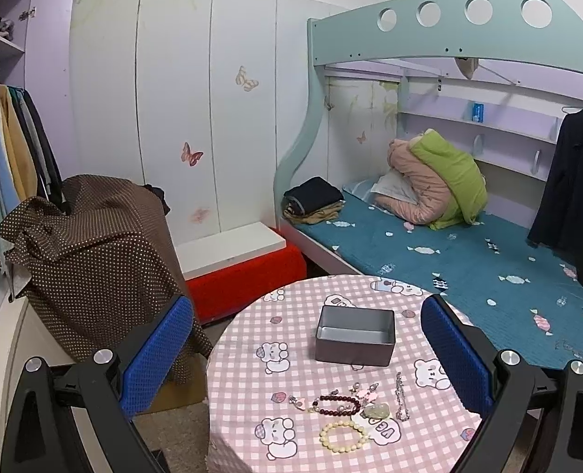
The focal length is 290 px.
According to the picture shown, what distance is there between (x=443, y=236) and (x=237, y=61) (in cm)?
149.0

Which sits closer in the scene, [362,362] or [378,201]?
[362,362]

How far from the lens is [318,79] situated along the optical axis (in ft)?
5.12

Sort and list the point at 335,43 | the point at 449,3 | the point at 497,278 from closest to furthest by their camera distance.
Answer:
1. the point at 449,3
2. the point at 497,278
3. the point at 335,43

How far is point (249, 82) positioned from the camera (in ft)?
4.56

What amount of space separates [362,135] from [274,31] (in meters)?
0.97

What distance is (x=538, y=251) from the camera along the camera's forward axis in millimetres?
1169

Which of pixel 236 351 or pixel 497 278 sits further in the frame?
pixel 497 278

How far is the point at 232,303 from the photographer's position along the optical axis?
144.1 centimetres

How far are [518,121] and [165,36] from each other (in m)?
2.08

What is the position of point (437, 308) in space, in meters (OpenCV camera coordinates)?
(0.054, 0.028, 0.096)

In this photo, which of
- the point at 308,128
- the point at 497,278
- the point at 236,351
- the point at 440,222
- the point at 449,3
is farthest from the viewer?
the point at 308,128

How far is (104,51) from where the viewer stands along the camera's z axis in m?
0.93

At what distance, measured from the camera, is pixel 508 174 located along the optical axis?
1.46m

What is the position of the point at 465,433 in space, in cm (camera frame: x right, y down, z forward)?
(27.3, 32.9, 31.4)

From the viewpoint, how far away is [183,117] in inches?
51.08

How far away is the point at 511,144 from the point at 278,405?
6.208ft

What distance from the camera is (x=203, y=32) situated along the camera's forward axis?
1142 mm

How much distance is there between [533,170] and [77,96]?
2.52m

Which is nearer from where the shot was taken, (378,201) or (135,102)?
(135,102)

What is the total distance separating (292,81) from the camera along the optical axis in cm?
151.0

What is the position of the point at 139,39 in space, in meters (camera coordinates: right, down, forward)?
(-0.762, -0.931, 0.995)

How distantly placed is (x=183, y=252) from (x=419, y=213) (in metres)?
1.33
